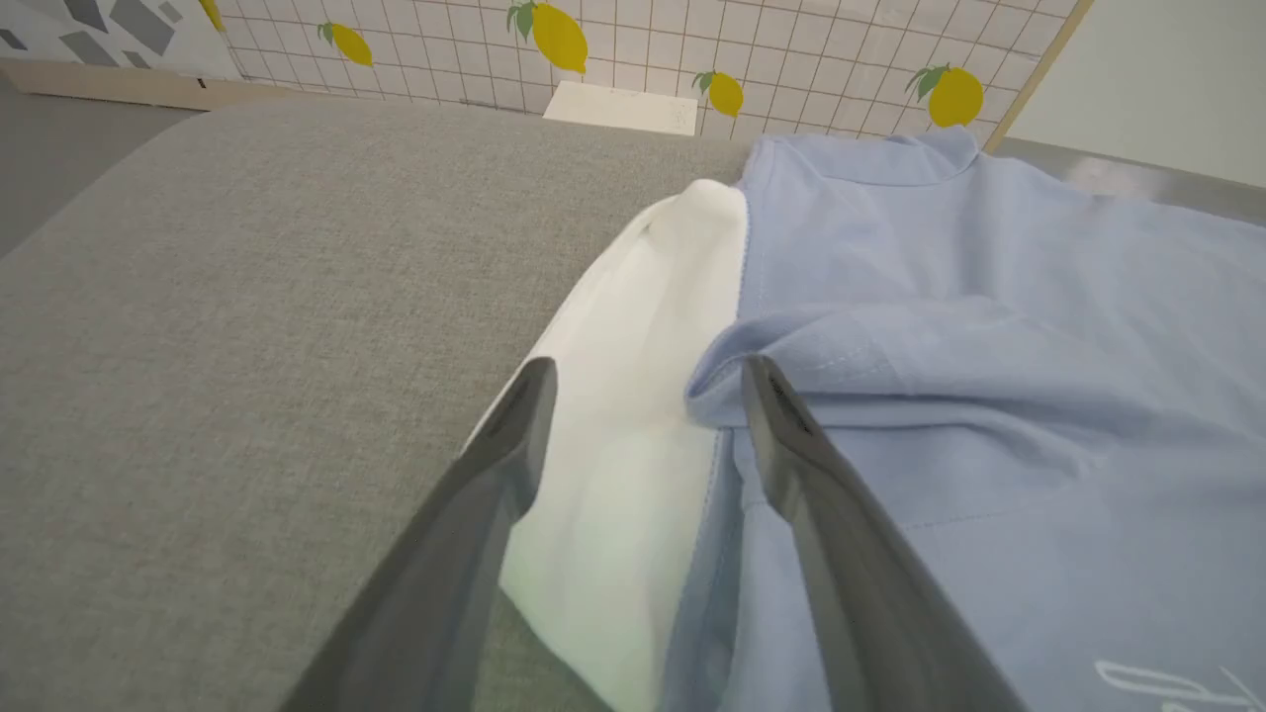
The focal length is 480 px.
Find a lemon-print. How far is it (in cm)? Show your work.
Pixel: (714, 80)
Opposite edges: (703, 72), (739, 108)
Apparent size = sqrt((739 - 703)**2 + (108 - 72)**2) = 51 px
Actual size ~ 7.9 cm
Depth = focal length * actual size / apparent size = 480 * 7.9 / 51 = 74.4 cm
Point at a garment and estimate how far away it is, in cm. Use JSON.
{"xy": [599, 547], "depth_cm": 14.0}
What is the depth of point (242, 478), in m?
0.147
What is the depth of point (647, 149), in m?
0.281
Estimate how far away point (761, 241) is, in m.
0.210
